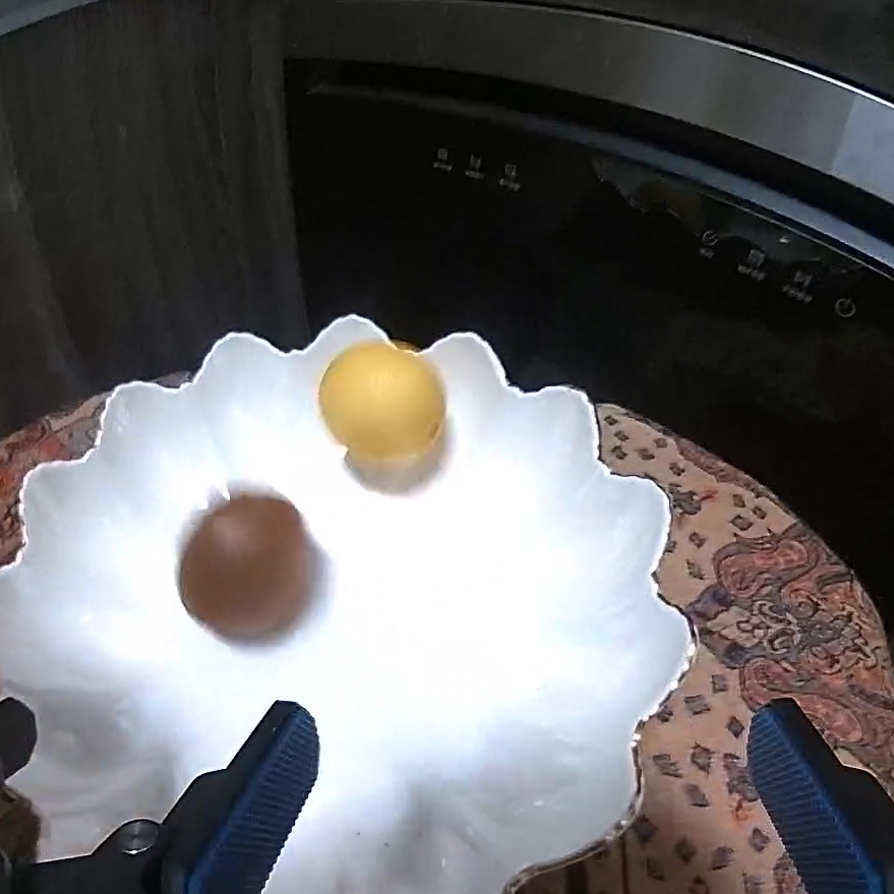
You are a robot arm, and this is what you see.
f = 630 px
Operator: Looking at the yellow lemon, how wide is it? Give it in centimeters. Return JSON.
Robot: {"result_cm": 5.6}
Operator: Estimate how far the brown kiwi at (246, 576) lies from the dark built-in appliance at (675, 239) in the physical scene. Give it in centimeters. Return JSON.
Robot: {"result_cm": 28.4}
Operator: For the yellow lemon and the dark built-in appliance, whose distance to the camera is larger? Return JSON.
Robot: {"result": "dark built-in appliance"}
Operator: Please compare the white scalloped bowl and the brown kiwi and say which is nearer to the camera. Return JSON.
Robot: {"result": "brown kiwi"}
Operator: Distance from the white scalloped bowl at (524, 647) to the yellow lemon at (381, 409)? Give it in centimeters. Return JSON.
Robot: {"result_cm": 11.6}
